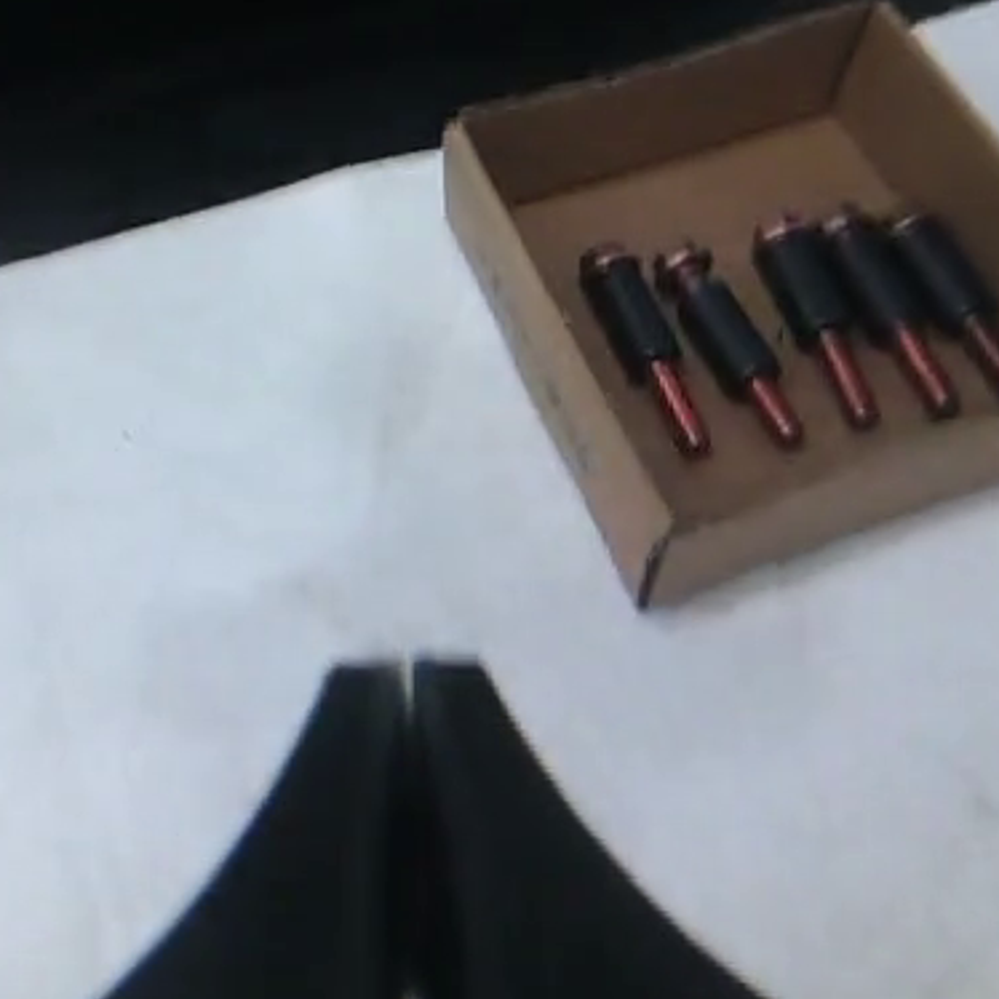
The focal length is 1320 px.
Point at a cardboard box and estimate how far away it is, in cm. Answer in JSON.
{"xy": [874, 482], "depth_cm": 36.8}
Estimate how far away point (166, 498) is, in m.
0.413
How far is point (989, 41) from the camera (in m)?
0.512
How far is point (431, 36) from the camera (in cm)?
52.7
